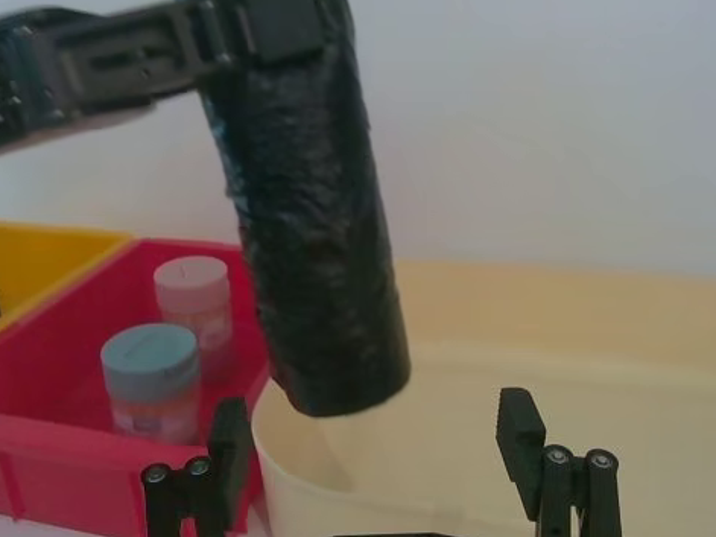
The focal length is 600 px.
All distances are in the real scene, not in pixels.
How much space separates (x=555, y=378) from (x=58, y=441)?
31.7 cm

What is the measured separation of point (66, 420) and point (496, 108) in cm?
36.8

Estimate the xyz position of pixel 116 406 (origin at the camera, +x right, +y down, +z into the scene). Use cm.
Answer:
(-12.5, 7.2, 30.5)

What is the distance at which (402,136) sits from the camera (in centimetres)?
47.4

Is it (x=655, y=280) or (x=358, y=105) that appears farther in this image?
(x=655, y=280)

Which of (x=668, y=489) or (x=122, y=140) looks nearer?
(x=668, y=489)

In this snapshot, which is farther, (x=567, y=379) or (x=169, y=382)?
(x=567, y=379)

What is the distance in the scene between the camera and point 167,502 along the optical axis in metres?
0.14

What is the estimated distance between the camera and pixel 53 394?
0.39 meters

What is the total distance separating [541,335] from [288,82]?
1.138ft

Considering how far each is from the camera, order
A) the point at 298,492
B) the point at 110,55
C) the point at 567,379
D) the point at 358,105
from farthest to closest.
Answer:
the point at 567,379, the point at 298,492, the point at 358,105, the point at 110,55

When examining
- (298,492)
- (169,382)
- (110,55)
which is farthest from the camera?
(169,382)

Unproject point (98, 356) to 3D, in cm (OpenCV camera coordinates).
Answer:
(-18.8, 6.4, 42.7)

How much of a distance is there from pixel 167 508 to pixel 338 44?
0.384ft

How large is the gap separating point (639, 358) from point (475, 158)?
0.19 meters

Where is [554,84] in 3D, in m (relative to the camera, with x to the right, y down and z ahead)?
(0.140, -0.132, 0.430)

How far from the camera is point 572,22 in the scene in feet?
1.34

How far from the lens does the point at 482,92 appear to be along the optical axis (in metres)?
0.44

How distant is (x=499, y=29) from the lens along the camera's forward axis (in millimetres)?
423

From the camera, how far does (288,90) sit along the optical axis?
0.14 metres

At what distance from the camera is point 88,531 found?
0.31m

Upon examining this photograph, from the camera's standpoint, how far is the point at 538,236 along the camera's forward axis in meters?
0.48

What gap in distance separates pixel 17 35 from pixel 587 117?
39.8cm
